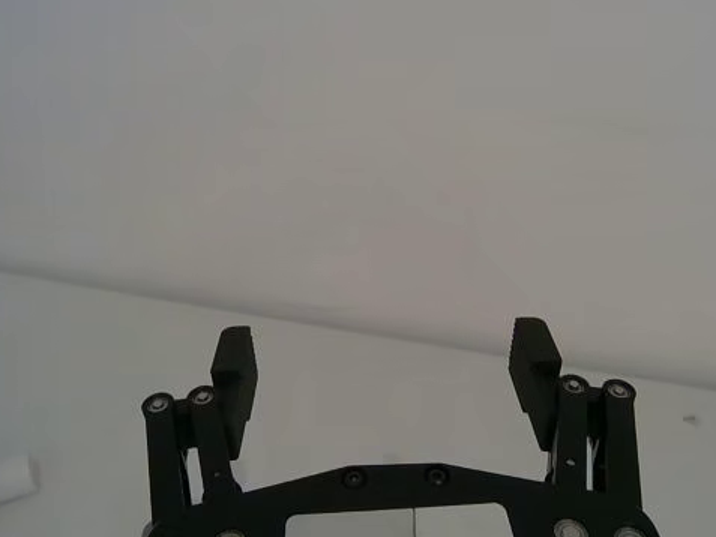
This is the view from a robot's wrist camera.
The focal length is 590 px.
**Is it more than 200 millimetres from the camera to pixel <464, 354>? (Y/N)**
Y

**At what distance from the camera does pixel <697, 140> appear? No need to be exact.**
415 millimetres

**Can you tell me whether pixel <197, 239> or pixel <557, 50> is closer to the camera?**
pixel <557, 50>

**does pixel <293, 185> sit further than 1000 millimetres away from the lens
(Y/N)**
N

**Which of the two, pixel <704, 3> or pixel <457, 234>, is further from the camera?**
pixel <457, 234>

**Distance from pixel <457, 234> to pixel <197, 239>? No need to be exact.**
232 millimetres

